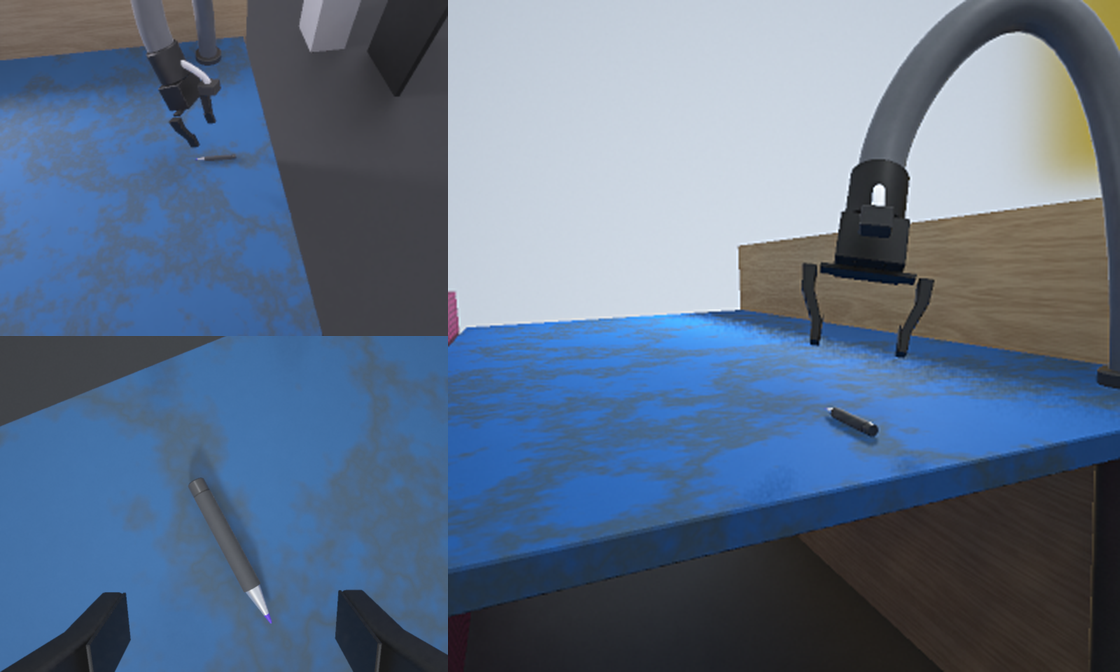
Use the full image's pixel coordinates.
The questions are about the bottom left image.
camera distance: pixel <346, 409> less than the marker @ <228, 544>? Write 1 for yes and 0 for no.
0
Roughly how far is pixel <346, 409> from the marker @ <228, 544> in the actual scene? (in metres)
Straight line: 0.160 metres.
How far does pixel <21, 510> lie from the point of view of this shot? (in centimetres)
I'd say 19.2 centimetres.
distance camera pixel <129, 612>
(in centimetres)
About 18.6 centimetres.
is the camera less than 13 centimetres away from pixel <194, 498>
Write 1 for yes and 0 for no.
0
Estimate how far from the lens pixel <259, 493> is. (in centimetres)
The depth is 21.8 centimetres.
